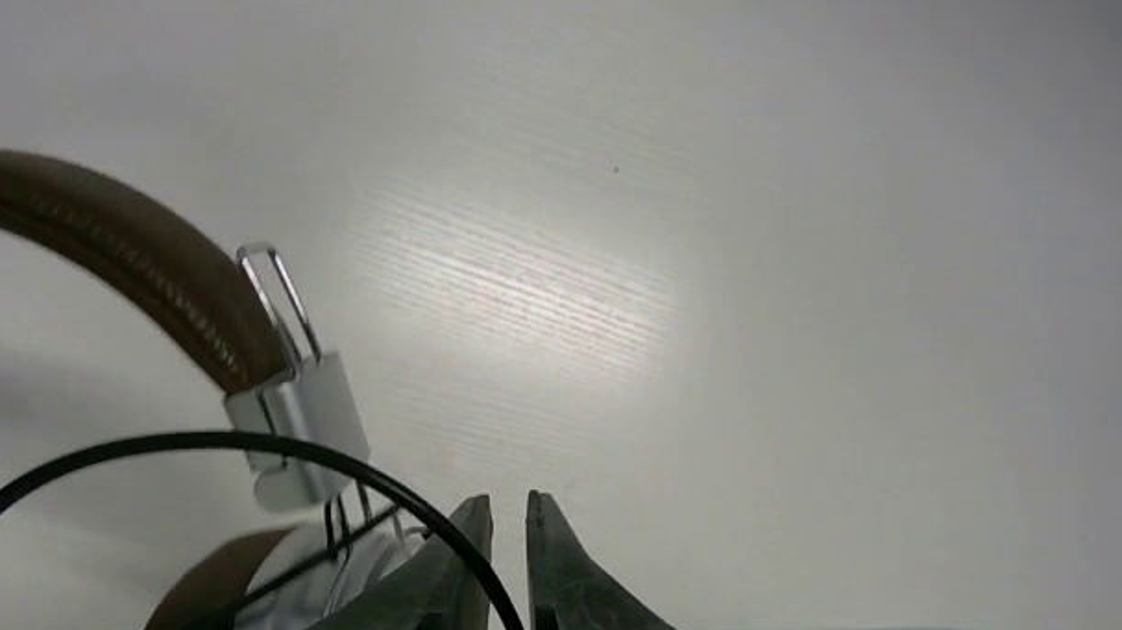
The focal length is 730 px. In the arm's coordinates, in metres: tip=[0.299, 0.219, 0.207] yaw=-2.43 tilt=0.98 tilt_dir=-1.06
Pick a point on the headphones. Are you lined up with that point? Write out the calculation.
Headphones: at (207, 300)
Where the gripper would land if lowered vertically: (411, 492)
Gap right in the image ≈ -0.059 m
Gap up in the image ≈ 0.043 m
Image right, in the arm's axes = (cos(yaw), sin(yaw)) = (cos(-2.43), sin(-2.43)) = (-0.757, -0.653)
Image up, in the arm's axes = (-sin(yaw), cos(yaw)) = (0.653, -0.757)
Move = gap right · image right + gap up · image up = -0.059 · (-0.757, -0.653) + 0.043 · (0.653, -0.757) = (0.073, 0.006) m
Goal = tip + move = (0.299, 0.219) + (0.073, 0.006) = (0.372, 0.225) m
Length of the move = √(0.073² + 0.006²) = 0.073 m
Lined up (within 0.02 m)? 0.073 ≥ 0.02, so no
